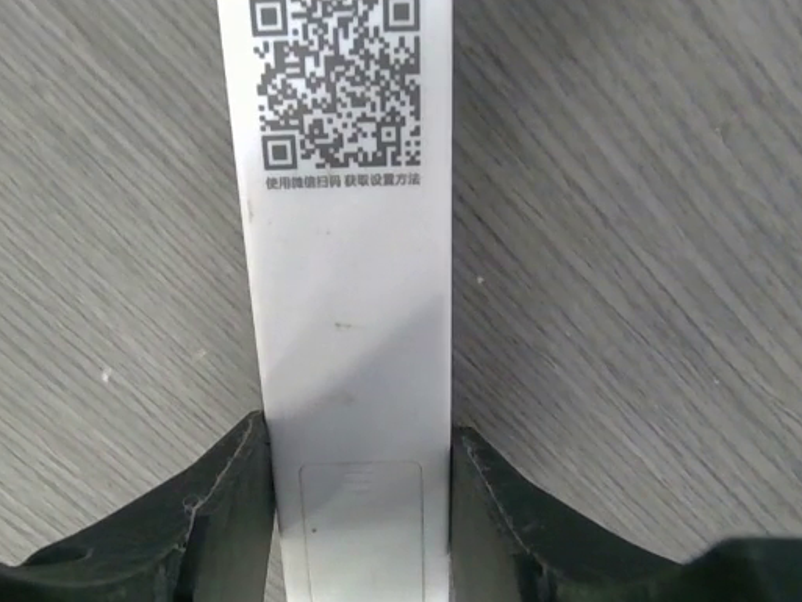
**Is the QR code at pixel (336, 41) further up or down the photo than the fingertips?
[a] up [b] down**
a

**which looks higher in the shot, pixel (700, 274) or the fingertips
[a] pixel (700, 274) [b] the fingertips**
a

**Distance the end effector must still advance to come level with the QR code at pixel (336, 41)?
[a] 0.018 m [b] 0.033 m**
a

